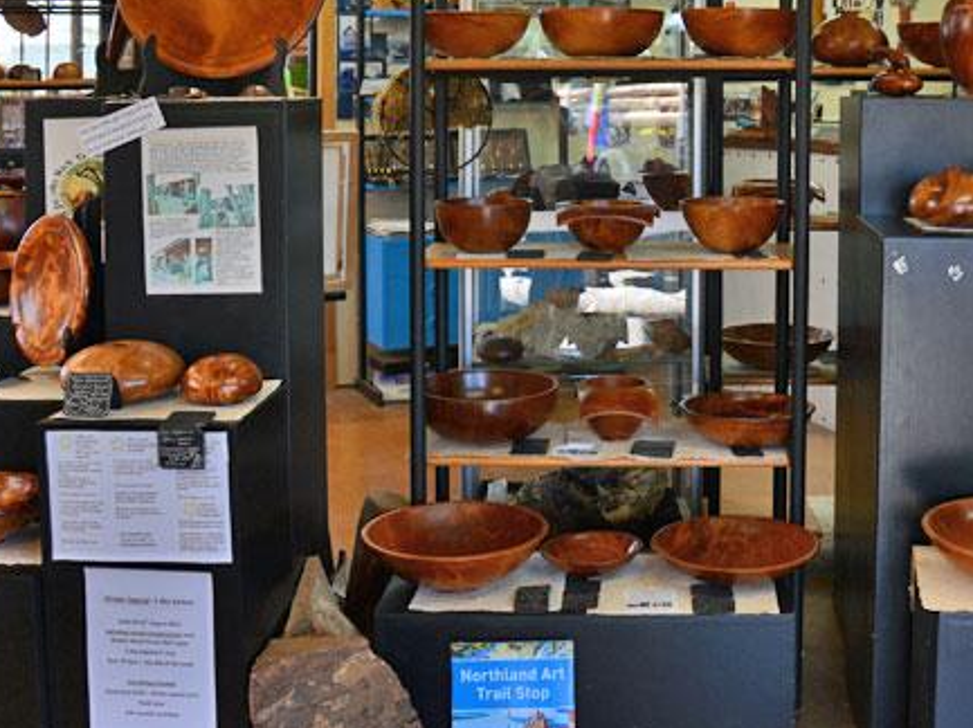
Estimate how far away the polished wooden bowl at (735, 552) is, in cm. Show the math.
Opposite edges: (651, 548), (818, 548)
Actual size: about 34.5 cm
Apparent size = 818 - 651 = 167 px
Focal length: about 1590 px
Distance = focal length * actual size / apparent size = 1590 * 34.5 / 167 = 328.5 cm
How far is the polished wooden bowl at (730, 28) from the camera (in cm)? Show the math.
Opposite edges: (685, 28), (793, 32)
Actual size: about 22.2 cm
Apparent size = sqrt((793 - 685)^2 + (32 - 28)^2) = 108 px
Distance = focal length * actual size / apparent size = 1590 * 22.2 / 108 = 326.8 cm
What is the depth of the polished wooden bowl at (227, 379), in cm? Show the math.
Opposite edges: (180, 384), (264, 379)
Actual size: about 14.7 cm
Apparent size = sqrt((264 - 180)^2 + (384 - 379)^2) = 84 px
Distance = focal length * actual size / apparent size = 1590 * 14.7 / 84 = 278.2 cm
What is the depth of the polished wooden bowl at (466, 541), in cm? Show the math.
Opposite edges: (362, 543), (549, 530)
Actual size: about 37.8 cm
Apparent size = sqrt((549 - 362)^2 + (543 - 530)^2) = 187 px
Distance = focal length * actual size / apparent size = 1590 * 37.8 / 187 = 321.4 cm
